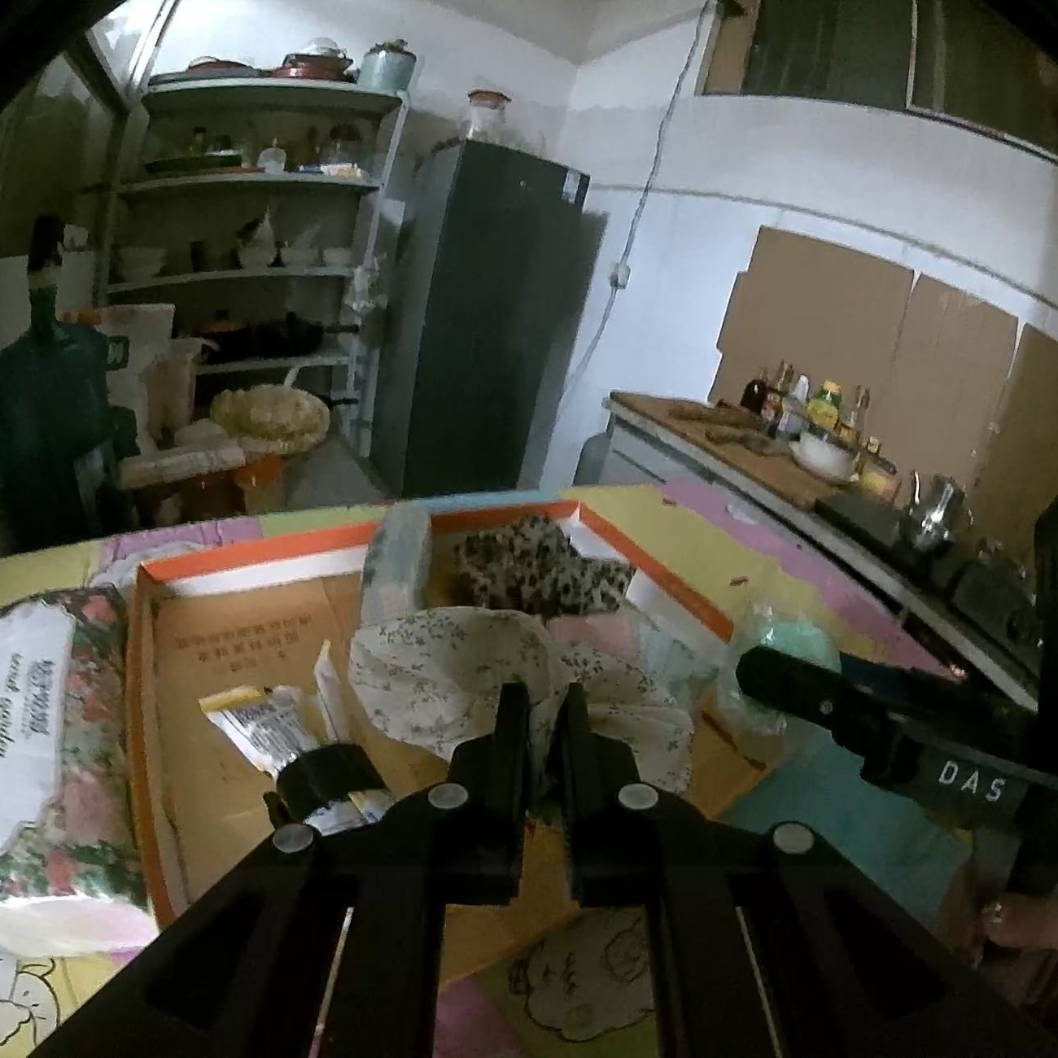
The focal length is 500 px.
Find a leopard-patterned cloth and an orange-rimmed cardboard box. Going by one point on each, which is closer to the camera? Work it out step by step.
Leopard-patterned cloth: pixel (543, 562), depth ≈ 29.1 cm
Orange-rimmed cardboard box: pixel (144, 701), depth ≈ 15.4 cm
Depths: 15.4 < 29.1
Answer: orange-rimmed cardboard box
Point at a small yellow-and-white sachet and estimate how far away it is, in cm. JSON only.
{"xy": [258, 717], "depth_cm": 15.2}
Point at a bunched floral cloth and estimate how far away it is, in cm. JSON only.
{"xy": [453, 660], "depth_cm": 12.9}
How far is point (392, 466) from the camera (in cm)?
202.4
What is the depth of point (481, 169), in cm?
130.2
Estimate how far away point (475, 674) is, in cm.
12.5
